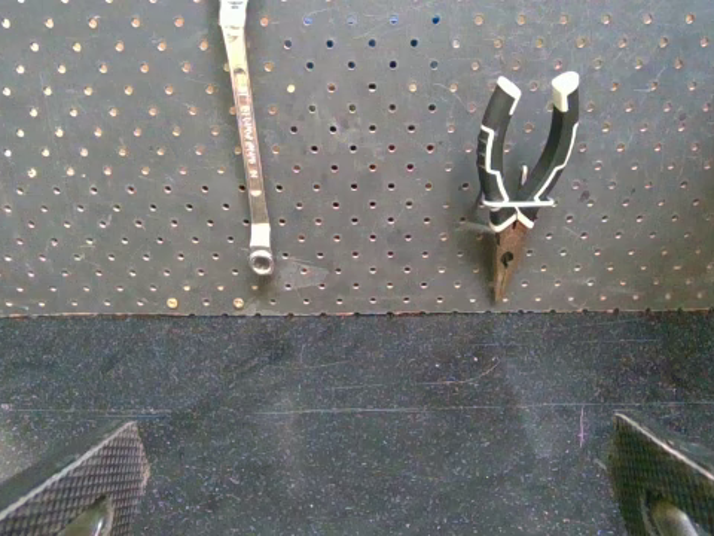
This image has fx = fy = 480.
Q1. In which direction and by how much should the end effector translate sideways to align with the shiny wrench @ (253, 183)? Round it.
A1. left by 9 centimeters

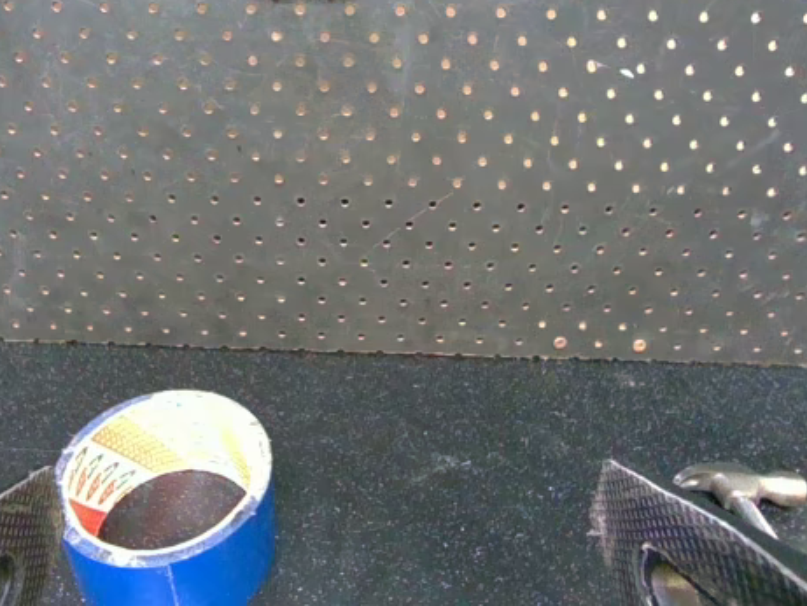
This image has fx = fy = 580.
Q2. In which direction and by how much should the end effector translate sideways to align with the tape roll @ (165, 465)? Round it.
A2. left by 9 centimeters

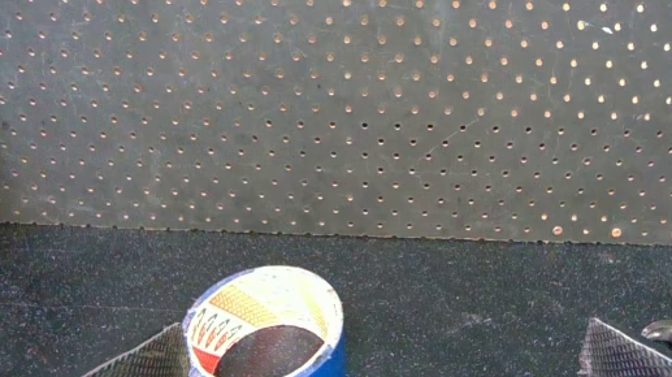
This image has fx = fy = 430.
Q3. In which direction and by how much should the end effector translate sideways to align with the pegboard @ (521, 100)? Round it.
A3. right by 10 centimeters

